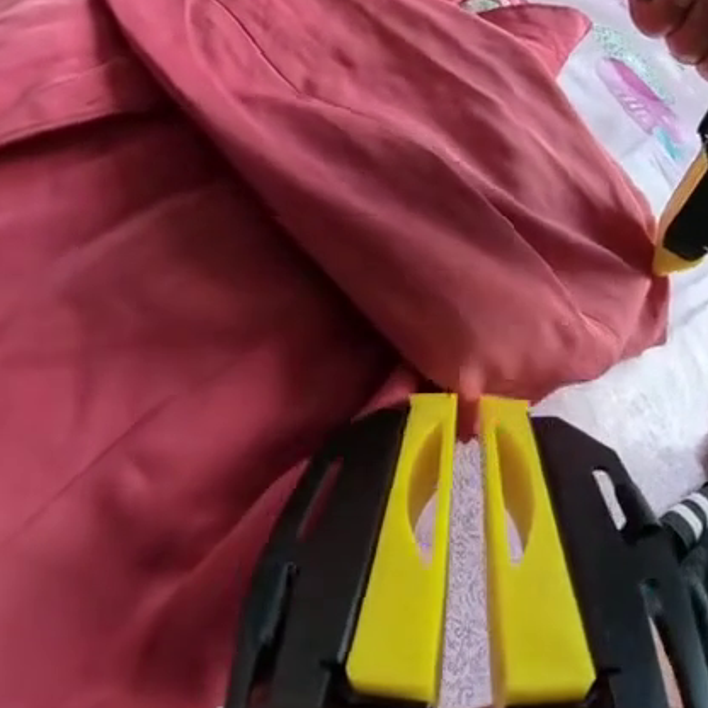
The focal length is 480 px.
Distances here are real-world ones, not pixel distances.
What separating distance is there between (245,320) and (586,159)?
0.245 m

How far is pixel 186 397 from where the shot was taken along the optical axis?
21.0 centimetres

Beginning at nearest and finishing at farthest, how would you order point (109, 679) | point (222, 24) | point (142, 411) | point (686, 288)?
point (109, 679), point (142, 411), point (222, 24), point (686, 288)

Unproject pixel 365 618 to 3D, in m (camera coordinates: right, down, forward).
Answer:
(0.000, 0.039, 0.065)

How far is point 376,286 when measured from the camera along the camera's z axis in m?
0.216

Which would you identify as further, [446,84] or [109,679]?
[446,84]

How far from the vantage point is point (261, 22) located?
277 mm

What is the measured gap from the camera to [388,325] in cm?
22.0

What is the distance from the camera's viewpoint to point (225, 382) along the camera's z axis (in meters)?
0.216

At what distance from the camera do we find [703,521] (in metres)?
0.273

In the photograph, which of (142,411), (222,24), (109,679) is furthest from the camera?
(222,24)

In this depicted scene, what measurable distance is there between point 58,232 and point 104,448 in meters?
0.108

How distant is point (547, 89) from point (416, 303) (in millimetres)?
208

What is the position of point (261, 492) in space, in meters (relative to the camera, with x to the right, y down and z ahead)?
(-0.043, 0.061, 0.209)

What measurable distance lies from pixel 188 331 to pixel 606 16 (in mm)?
872

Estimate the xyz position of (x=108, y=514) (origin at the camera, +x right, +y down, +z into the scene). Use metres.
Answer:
(-0.105, 0.064, 0.183)

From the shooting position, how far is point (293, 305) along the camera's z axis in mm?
234

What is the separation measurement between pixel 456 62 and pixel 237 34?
144 millimetres

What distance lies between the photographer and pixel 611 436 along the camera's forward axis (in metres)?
0.297

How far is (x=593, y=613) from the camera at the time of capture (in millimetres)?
59

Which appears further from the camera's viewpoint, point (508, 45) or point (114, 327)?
point (508, 45)

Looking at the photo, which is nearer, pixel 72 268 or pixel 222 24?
pixel 72 268
